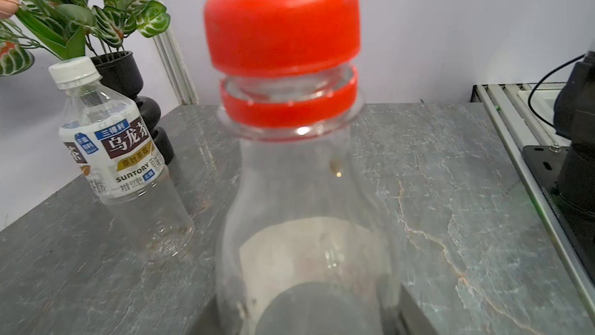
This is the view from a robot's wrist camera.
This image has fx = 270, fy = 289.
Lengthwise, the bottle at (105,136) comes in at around 213 mm.
